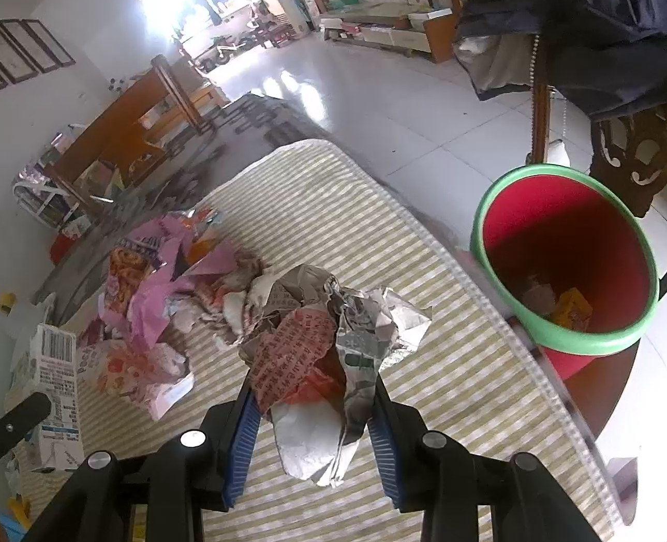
<question>How far into the scene is the surface at [450, 49], counting from the camera? A rough figure will do. Reply in plain English.</question>
<answer>The surface at [450, 49] sits about 76 inches away.</answer>
<question>How far into the scene is the surface at [148, 103], counting from the camera? A rough figure will do. Reply in plain English.</question>
<answer>The surface at [148, 103] sits about 23 inches away.</answer>
<question>How far into the scene is the surface at [298, 357], counting from the camera? A rough figure will do. Reply in plain English.</question>
<answer>The surface at [298, 357] sits about 4 inches away.</answer>
<question>How far into the scene is the surface at [171, 91], counting from the camera? A rough figure will do. Reply in plain English.</question>
<answer>The surface at [171, 91] sits about 23 inches away.</answer>
<question>How far into the scene is the surface at [509, 156], counting from the camera? A rough figure will do. Reply in plain English.</question>
<answer>The surface at [509, 156] sits about 50 inches away.</answer>
<question>Can you measure the surface at [222, 461] to the surface at [171, 91]? A rough figure will do. Reply in plain English.</question>
<answer>That's roughly 31 inches.</answer>
